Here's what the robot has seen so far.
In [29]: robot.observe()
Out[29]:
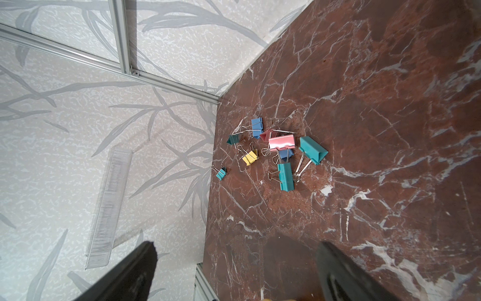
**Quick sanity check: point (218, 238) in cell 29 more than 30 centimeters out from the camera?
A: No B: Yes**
B

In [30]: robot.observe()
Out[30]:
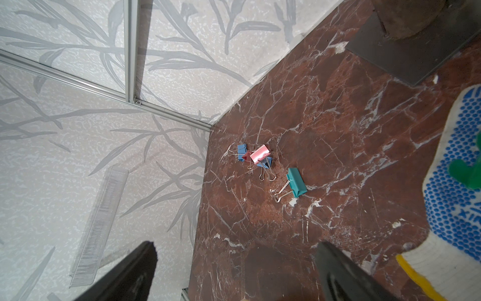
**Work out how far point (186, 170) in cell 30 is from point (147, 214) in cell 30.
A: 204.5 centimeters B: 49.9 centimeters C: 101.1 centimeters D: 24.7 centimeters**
D

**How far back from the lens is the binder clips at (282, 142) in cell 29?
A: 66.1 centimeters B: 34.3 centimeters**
B

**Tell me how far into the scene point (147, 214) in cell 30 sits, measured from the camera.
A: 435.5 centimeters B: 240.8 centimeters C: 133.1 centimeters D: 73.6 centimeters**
D

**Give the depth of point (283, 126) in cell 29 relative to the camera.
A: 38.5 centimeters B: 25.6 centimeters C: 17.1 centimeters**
A

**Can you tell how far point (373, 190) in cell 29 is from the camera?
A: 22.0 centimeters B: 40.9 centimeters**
A

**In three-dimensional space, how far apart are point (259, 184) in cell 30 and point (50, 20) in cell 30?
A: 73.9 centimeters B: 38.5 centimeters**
A

